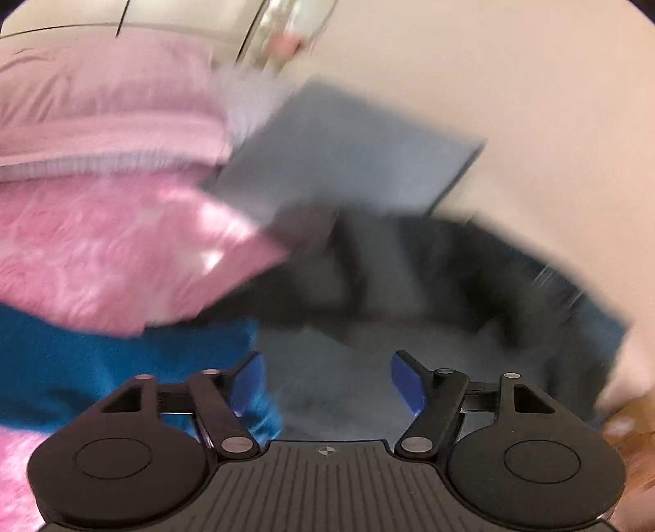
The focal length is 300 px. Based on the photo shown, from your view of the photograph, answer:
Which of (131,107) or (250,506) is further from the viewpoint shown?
(131,107)

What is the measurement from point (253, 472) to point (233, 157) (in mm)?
553

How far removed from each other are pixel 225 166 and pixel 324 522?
0.56 metres

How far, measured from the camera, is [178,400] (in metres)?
0.08

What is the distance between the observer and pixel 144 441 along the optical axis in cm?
5.2

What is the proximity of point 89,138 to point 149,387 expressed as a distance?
0.51 meters

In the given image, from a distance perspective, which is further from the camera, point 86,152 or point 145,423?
point 86,152

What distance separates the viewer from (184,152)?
44.8cm

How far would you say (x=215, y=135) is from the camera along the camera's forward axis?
1.516 feet

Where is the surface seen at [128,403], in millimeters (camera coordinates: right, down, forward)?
(-59, 34, 71)

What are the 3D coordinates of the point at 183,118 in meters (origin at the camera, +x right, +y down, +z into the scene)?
(-0.252, -0.289, 0.426)

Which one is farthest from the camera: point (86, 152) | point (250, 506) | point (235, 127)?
point (235, 127)

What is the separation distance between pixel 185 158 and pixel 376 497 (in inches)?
21.76

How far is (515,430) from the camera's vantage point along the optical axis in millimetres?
56

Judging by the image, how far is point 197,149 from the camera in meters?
0.46

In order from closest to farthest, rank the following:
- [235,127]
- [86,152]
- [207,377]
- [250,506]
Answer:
[250,506], [207,377], [86,152], [235,127]

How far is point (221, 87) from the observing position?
485 millimetres

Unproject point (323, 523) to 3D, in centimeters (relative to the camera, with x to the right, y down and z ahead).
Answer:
(-0.1, 3.8, 3.8)

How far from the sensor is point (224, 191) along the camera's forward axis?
508 millimetres

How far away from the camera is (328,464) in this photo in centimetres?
5.3

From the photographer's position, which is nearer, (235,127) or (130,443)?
(130,443)

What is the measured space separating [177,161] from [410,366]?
1.714 ft

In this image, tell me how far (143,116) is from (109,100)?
82mm
